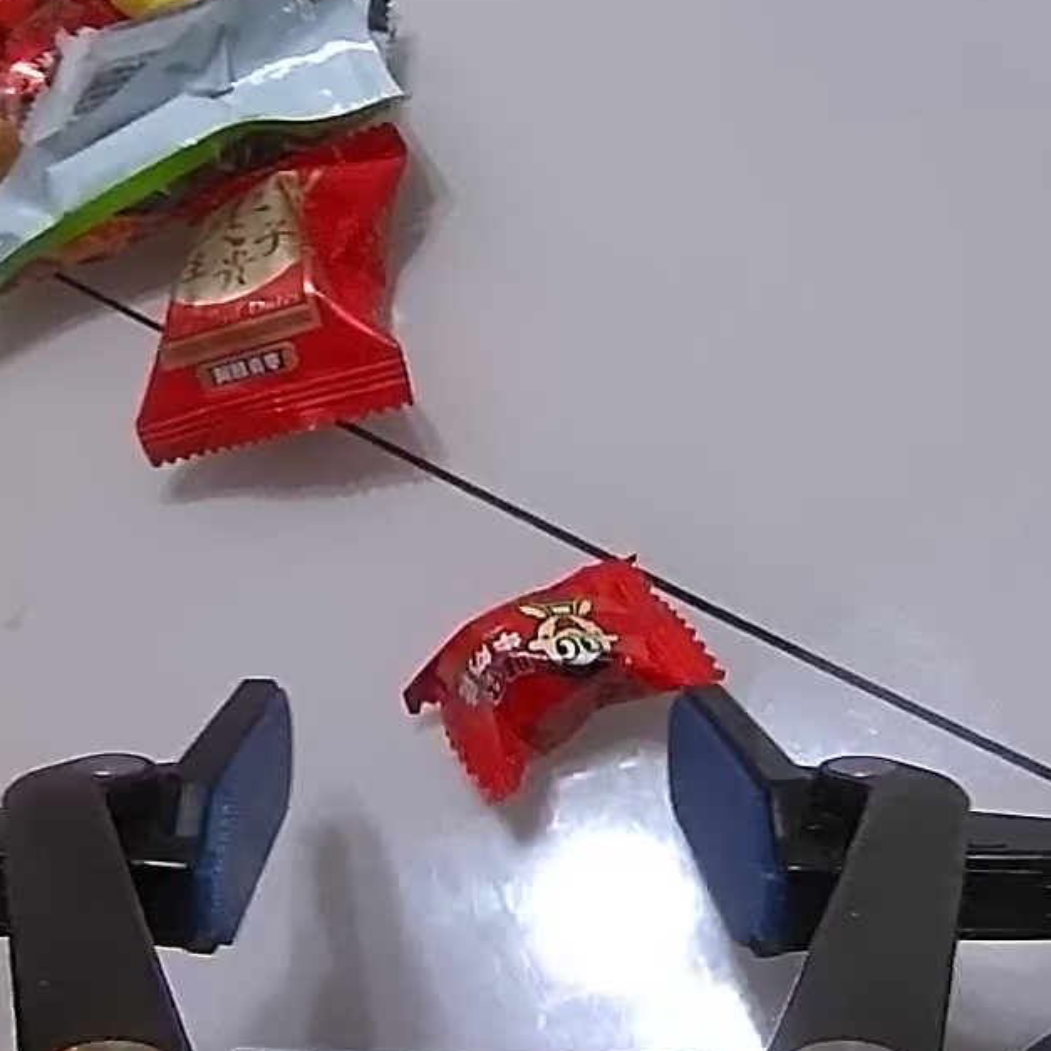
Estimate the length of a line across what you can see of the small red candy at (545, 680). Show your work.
Physical size ≈ 3.9 cm
Endpoints: (446, 739), (672, 605)
Size in pixels = sqrt((672 - 446)^2 + (739 - 605)^2) = 263 px
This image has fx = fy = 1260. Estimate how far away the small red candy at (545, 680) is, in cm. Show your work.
Depth = focal length * physical size / size in pixels = 1260 * 3.9 / 263 = 18.7 cm
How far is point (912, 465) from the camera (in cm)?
20.0
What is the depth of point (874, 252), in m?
0.229
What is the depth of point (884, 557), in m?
0.192
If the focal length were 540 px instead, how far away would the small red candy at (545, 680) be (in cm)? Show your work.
Depth = focal length * physical size / size in pixels = 540 * 3.9 / 263 = 8.0 cm
